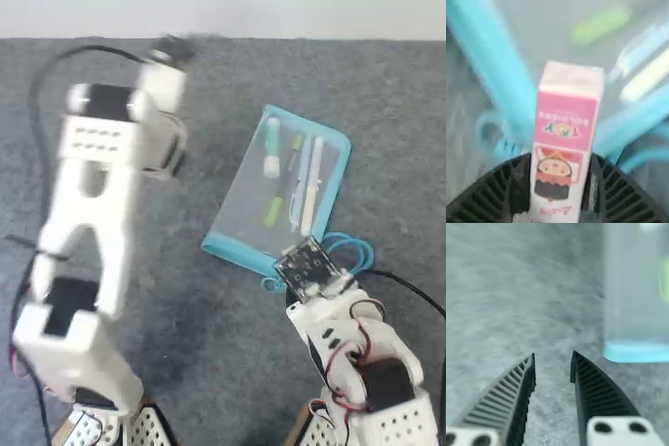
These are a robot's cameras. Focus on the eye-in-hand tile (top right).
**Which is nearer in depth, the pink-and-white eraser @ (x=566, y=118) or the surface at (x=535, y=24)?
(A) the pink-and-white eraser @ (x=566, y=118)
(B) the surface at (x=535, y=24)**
(A)

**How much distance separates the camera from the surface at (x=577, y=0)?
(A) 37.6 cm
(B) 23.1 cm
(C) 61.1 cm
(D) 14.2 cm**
(B)

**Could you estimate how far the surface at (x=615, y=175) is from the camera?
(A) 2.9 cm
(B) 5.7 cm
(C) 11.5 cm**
(C)

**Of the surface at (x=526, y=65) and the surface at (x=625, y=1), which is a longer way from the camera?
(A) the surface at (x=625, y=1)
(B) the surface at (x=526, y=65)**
(A)

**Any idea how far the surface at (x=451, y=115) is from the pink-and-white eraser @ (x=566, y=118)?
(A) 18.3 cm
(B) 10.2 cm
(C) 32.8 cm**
(B)

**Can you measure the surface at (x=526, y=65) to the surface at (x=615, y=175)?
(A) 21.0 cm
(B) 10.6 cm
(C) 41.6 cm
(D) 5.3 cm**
(B)

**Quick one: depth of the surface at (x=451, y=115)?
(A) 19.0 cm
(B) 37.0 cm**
(A)

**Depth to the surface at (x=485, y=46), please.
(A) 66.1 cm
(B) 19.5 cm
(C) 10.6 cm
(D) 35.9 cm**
(B)

